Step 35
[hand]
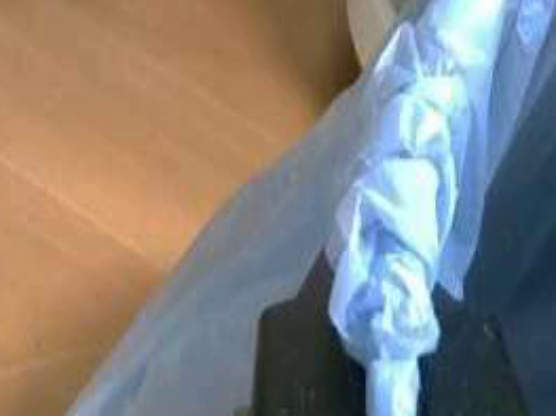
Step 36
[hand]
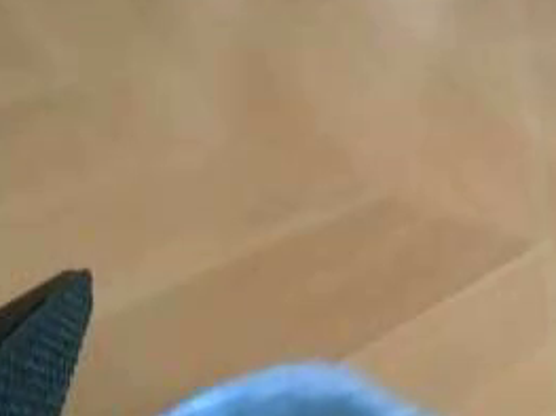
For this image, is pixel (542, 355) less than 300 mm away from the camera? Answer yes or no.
no

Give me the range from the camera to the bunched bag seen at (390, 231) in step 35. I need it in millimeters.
I'd estimate 96 mm.

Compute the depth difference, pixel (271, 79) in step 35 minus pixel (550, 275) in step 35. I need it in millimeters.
Just about 447 mm.

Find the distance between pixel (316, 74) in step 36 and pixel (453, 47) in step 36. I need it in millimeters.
My estimate is 266 mm.

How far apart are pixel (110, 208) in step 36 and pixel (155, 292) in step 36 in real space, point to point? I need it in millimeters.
Just about 106 mm.

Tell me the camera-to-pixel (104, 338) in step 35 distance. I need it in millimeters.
It's 492 mm away.

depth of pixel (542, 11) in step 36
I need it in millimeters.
Roughly 1253 mm from the viewpoint.

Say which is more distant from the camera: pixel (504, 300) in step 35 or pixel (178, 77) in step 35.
Farther: pixel (178, 77) in step 35

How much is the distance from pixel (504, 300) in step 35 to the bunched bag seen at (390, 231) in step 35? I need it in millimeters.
Roughly 133 mm.

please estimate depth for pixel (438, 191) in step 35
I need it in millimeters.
About 105 mm.

